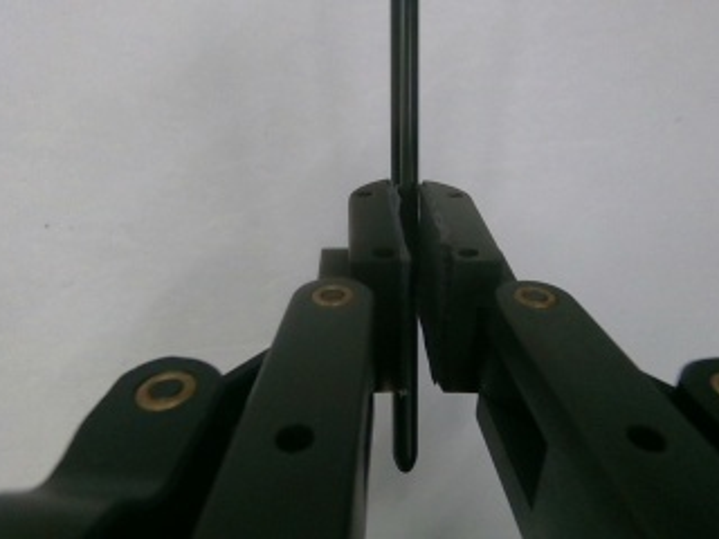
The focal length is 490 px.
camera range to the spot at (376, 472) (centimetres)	14.1
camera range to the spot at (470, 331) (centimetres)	8.7
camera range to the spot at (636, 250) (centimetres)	15.3
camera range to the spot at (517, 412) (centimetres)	7.7
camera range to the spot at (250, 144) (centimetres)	16.2
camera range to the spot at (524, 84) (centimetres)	16.5
